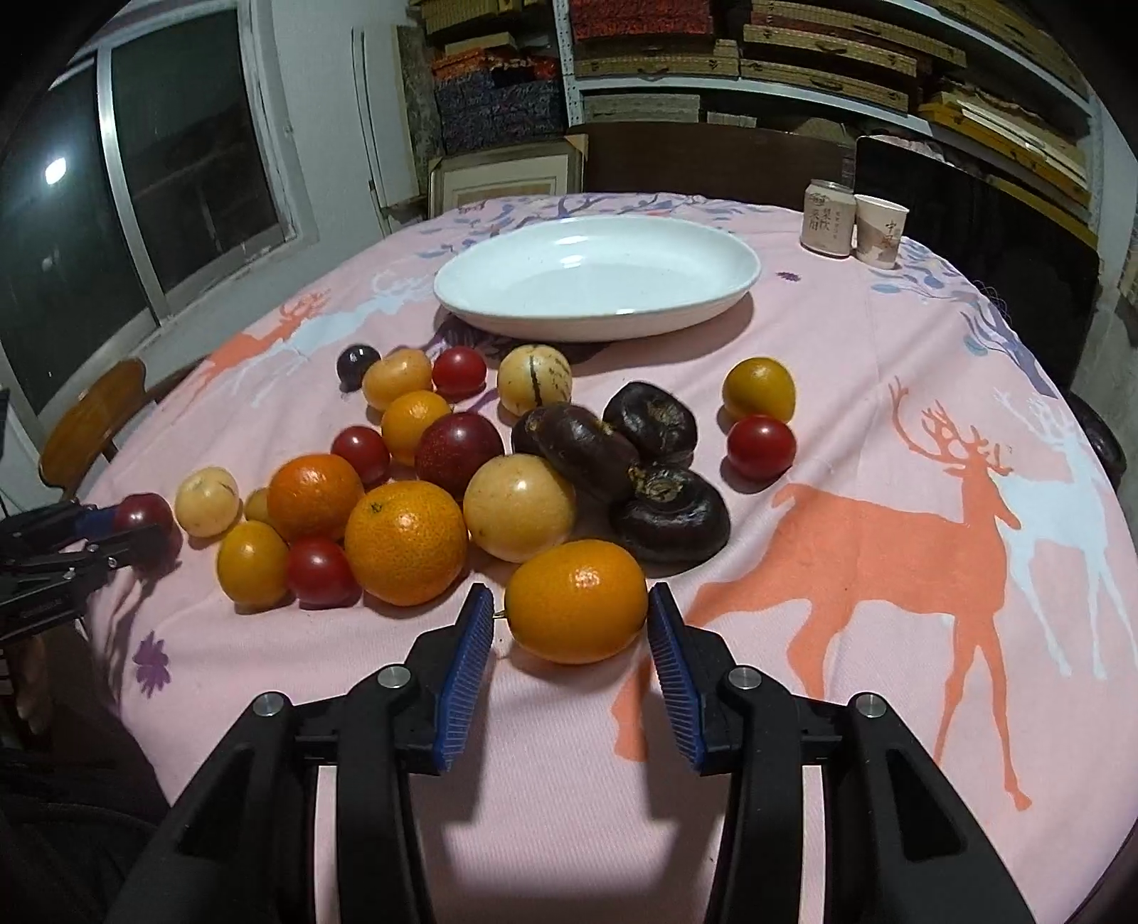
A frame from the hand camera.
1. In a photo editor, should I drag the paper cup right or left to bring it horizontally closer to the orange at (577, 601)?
left
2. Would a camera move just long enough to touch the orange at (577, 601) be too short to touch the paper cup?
yes
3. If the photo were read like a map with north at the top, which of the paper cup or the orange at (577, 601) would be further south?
the orange
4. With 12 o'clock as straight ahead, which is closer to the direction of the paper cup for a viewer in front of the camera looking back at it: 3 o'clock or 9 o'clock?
9 o'clock
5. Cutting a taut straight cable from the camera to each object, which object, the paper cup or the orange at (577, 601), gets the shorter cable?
the orange
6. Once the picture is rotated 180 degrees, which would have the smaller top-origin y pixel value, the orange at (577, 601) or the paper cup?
the orange
